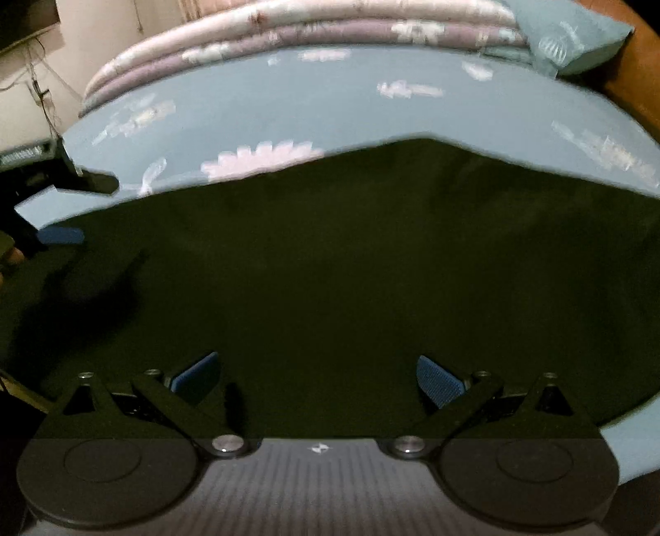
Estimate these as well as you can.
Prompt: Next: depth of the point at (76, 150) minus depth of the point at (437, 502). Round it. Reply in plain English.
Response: Along the optical axis, the point at (76, 150) is offset behind the point at (437, 502) by 50 centimeters.

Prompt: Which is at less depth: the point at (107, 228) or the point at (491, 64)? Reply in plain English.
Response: In the comparison between the point at (107, 228) and the point at (491, 64), the closer to the camera is the point at (107, 228).

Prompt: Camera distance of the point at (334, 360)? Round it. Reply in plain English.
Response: From the viewpoint of this photo, the point at (334, 360) is 17 centimeters away.

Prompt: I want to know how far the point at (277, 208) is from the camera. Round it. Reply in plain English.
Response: The estimated depth of the point at (277, 208) from the camera is 25 centimeters.

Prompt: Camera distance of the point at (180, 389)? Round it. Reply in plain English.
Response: The distance between the lens and the point at (180, 389) is 9 centimeters.

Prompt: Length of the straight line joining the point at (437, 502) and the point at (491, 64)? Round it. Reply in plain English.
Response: The distance of the point at (437, 502) from the point at (491, 64) is about 94 centimeters.

